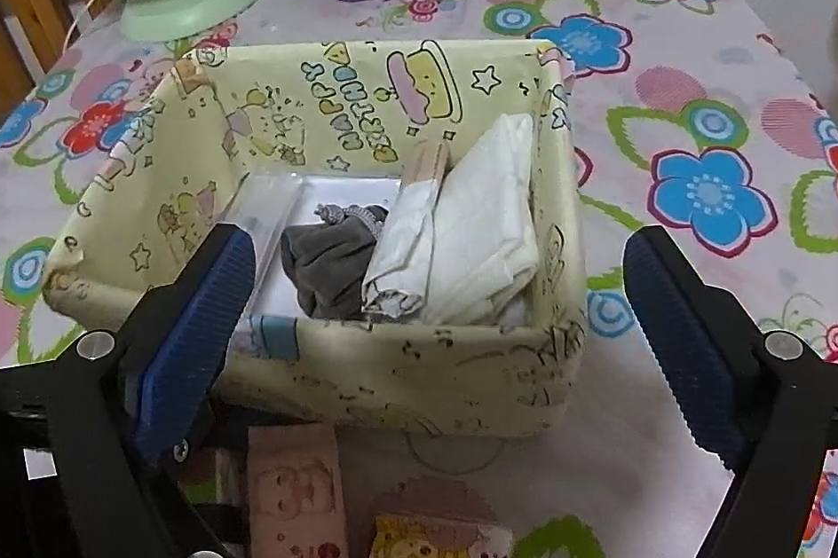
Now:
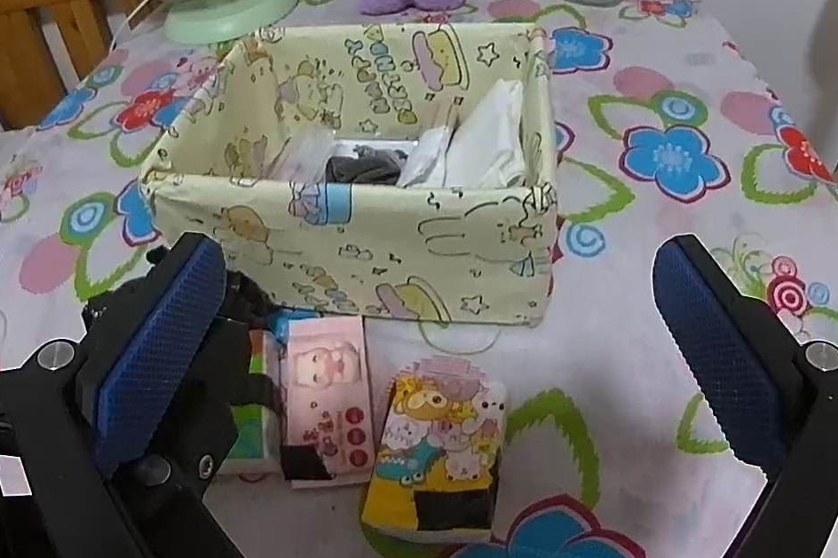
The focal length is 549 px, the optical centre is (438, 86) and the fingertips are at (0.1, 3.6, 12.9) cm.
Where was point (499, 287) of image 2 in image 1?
[502, 412]
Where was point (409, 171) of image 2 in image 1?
[386, 253]
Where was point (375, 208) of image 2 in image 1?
[332, 353]
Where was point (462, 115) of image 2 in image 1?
[454, 155]
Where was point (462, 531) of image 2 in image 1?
out of view
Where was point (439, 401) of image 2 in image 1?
[427, 552]
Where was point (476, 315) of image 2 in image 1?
[473, 432]
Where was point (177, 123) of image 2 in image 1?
[87, 195]
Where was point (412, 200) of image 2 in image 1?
[381, 348]
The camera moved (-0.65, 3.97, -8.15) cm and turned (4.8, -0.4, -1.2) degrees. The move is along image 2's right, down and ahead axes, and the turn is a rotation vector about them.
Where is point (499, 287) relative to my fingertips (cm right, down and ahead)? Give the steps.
Match in image 1: (502, 412)
Lens distortion: too large to triangulate
Depth by eye ~ 24.4 cm
Right of the camera ~ 2.9 cm
Down from the camera ~ 9.4 cm
Offset = (right, down, depth) - fingertips = (2.9, 9.4, 24.4) - (0.1, 3.6, 12.9) = (2.8, 5.8, 11.5) cm
Would closing now pinch that exact spot? no
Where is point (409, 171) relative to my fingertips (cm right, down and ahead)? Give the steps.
Match in image 1: (386, 253)
Lens distortion: small
Corrected for the turn = (386, 253) rotated by (-4.8, 0.4, 1.2) degrees = (384, 303)
Shift in y = 303 - 171 = 132 px
Pixels from centre = 303 - 86 = 217 px
Depth = (focal length * move down - pixels from centre * move ahead) / shift = (549 * 3.97 - 217 * (-8.15)) / 132 = (2179.53 - (-1768.55)) / 132 = 3948.08 / 132 = 29.9 cm
Right of the camera = (x - centre x) * depth / focal length = (409 - 438) * 29.9 / 549 = -1.6 cm
Down from the camera = (y - centre y) * depth / focal length = (171 - 86) * 29.9 / 549 = 4.6 cm
Offset = (right, down, depth) - fingertips = (-1.6, 4.6, 29.9) - (0.1, 3.6, 12.9) = (-1.7, 1.0, 17.0) cm
Would closing now pinch that exact spot? no
